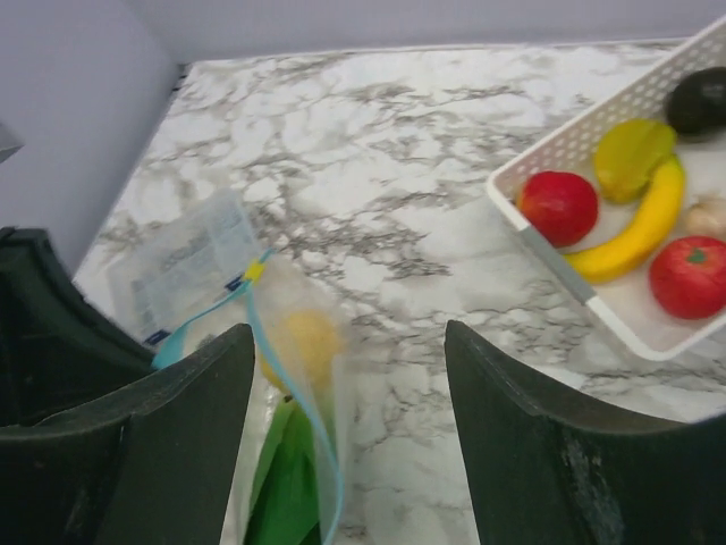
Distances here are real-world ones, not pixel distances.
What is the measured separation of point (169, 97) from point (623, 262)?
79.3cm

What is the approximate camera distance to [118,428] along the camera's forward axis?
0.225 feet

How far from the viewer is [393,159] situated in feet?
1.844

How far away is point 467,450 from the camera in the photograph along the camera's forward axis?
11.7 centimetres

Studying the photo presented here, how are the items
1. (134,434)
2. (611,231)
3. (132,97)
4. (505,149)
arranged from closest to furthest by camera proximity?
(134,434) → (611,231) → (505,149) → (132,97)

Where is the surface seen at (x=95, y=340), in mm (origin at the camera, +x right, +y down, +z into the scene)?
(-133, 32, 218)

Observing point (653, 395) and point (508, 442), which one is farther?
point (653, 395)

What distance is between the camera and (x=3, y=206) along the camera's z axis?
61.2cm

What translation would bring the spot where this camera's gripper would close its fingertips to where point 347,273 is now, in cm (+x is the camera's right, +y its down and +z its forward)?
(-1.5, -2.2, 36.7)

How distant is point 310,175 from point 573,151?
0.321 metres

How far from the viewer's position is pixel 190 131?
2.349ft

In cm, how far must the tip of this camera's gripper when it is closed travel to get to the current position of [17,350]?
15.6

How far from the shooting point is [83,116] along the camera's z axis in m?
0.689

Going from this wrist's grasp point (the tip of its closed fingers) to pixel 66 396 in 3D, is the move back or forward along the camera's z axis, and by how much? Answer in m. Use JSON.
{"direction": "forward", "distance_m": 0.065}

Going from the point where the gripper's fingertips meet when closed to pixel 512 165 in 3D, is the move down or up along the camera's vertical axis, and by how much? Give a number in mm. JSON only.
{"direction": "up", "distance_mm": 120}

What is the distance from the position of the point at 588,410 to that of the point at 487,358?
33 millimetres

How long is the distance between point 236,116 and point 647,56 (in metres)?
0.560

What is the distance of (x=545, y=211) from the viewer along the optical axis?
39.7cm

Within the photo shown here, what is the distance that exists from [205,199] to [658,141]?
555mm

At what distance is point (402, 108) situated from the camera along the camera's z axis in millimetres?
593

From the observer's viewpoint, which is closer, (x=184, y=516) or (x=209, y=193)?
(x=184, y=516)

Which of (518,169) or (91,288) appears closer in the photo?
(518,169)

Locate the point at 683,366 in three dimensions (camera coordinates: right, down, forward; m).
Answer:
(0.270, 0.077, 0.374)

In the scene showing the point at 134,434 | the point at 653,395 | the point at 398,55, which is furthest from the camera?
the point at 398,55

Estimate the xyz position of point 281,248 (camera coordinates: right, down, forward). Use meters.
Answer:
(-0.106, -0.034, 0.561)

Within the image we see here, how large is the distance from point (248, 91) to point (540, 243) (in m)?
0.546

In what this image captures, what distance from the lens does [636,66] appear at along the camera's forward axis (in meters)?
0.507
